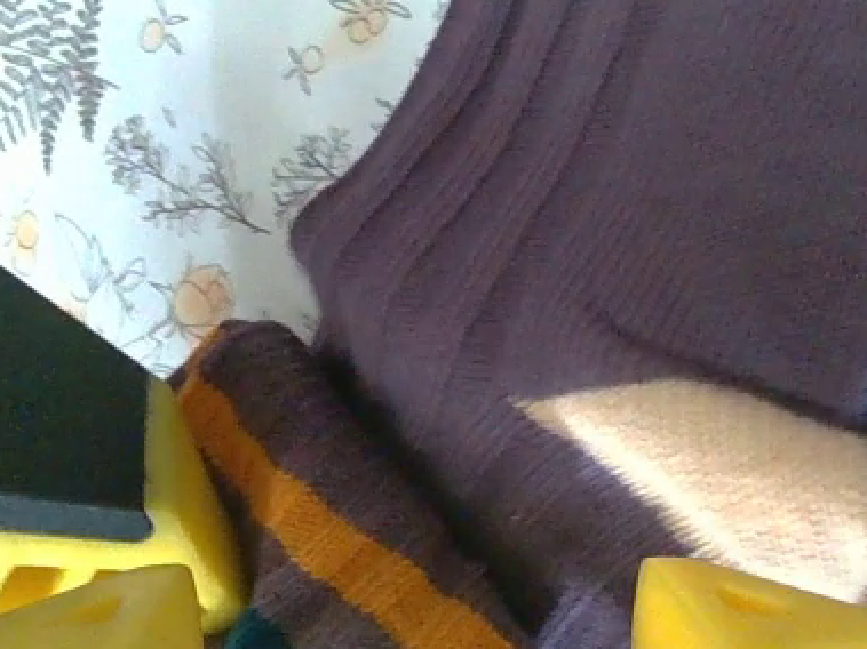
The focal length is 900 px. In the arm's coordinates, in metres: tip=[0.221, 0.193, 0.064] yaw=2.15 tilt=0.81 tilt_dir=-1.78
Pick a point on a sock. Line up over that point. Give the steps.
Sock: pixel (657, 266)
Where the gripper would land: (601, 530)
Error right in the image ≈ 0.008 m
Error up in the image ≈ 0.038 m
Image right, in the arm's axes = (cos(yaw), sin(yaw)) = (cos(2.15), sin(2.15)) = (-0.547, 0.837)
Image up, in the arm's axes = (-sin(yaw), cos(yaw)) = (-0.837, -0.547)
Move = error right * image right + error up * image up = 0.008 * (-0.547, 0.837) + 0.038 * (-0.837, -0.547) = (-0.036, -0.014) m
New position = tip + move = (0.221, 0.193) + (-0.036, -0.014) = (0.185, 0.179) m
Distance to move = sqrt((-0.036)^2 + (-0.014)^2) = 0.039 m
Already lined up (within 0.02 m)? 0.039 >= 0.02, so no
